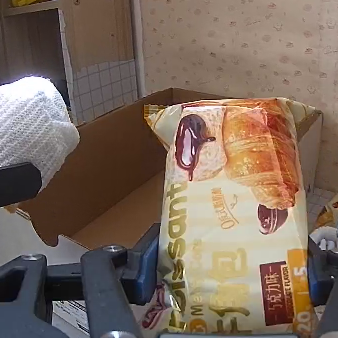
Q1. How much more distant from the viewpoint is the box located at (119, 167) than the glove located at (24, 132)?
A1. 27.5 cm

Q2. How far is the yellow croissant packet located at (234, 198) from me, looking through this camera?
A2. 11.3 cm

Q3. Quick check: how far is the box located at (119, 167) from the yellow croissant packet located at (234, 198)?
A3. 36.9 cm

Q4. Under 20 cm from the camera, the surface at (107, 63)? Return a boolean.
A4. false

